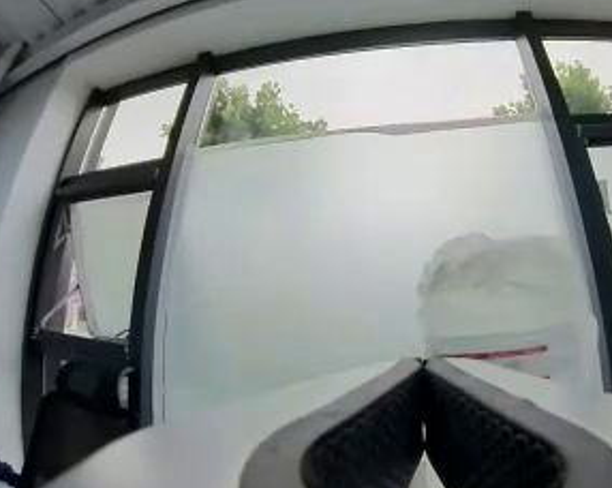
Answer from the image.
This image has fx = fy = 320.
The camera depth at the spot at pixel (296,290) is 3.9 ft.
From the lens, the spot at pixel (459,144) is about 3.6 ft away.
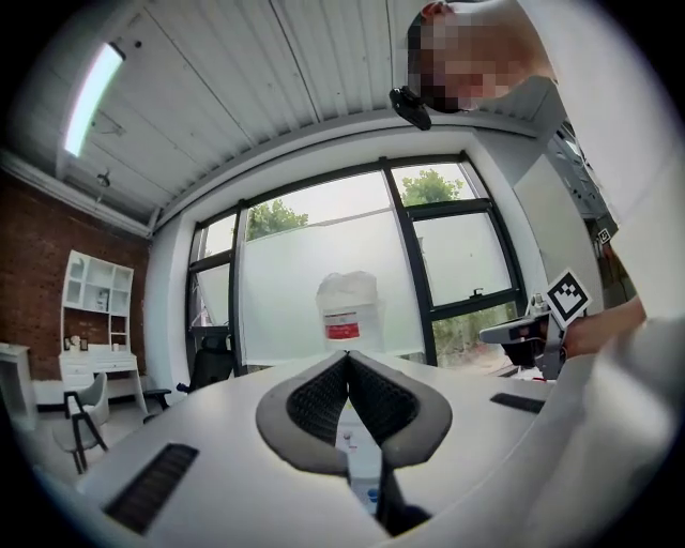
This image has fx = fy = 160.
The camera depth at the spot at pixel (467,307) is 3.4 ft.
From the lens, the spot at pixel (301,343) is about 4.2 ft away.
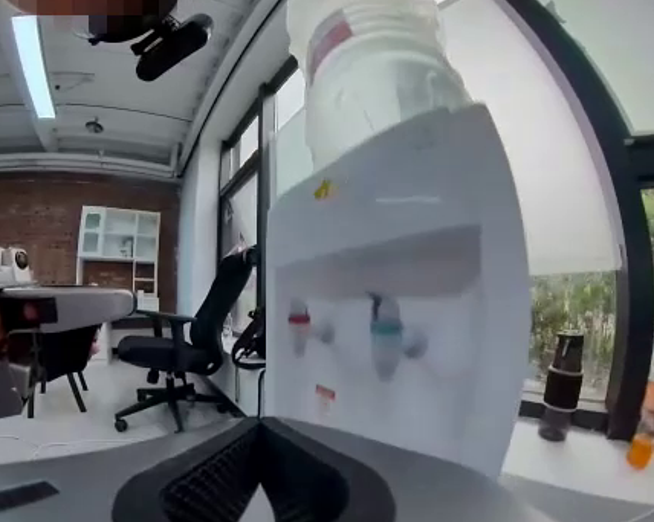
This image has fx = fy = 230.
The camera depth at the spot at pixel (385,368) is 0.7 ft.
From the lens, the spot at pixel (338,345) is about 0.9 ft away.
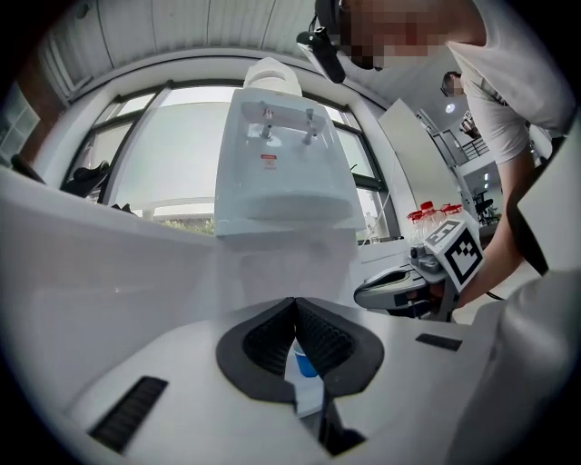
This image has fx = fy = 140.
The camera depth at the spot at pixel (218,234) is 0.6 ft.
From the lens, the spot at pixel (237,108) is about 0.8 ft away.
